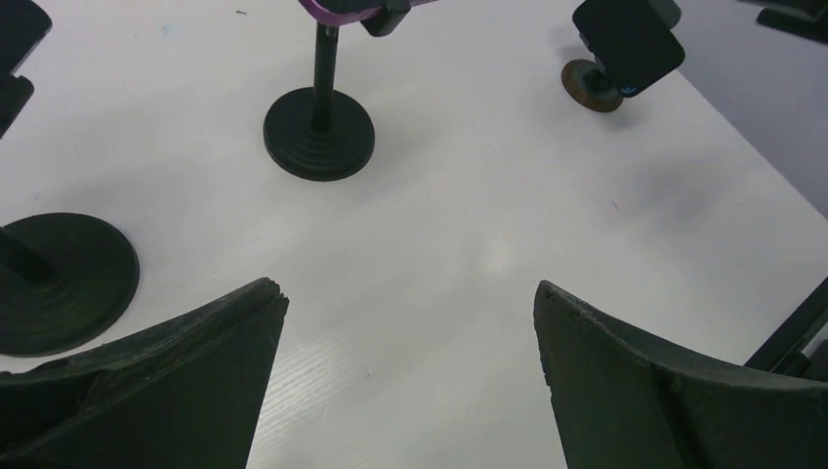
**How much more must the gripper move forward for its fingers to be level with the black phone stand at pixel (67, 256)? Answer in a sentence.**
To be level with the black phone stand at pixel (67, 256), the gripper must still advance 10.7 centimetres.

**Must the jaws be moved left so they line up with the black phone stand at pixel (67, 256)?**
Yes.

